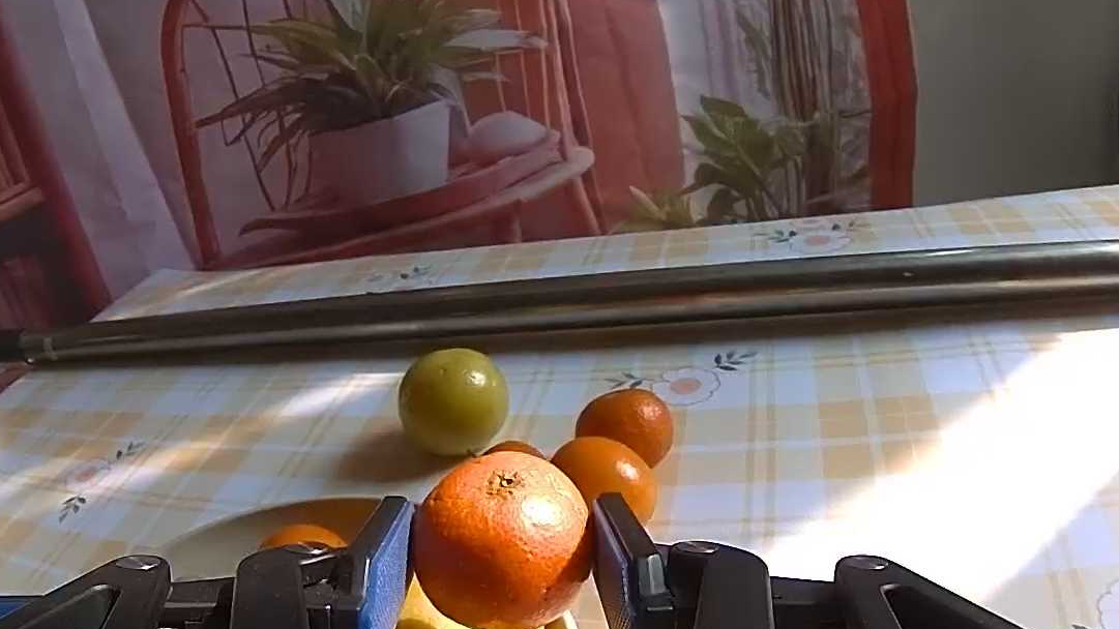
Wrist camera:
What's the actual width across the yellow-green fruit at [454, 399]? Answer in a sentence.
Width-wise, the yellow-green fruit at [454, 399] comes in at 46 millimetres.
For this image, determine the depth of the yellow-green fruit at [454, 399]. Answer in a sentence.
The camera is separated from the yellow-green fruit at [454, 399] by 317 millimetres.
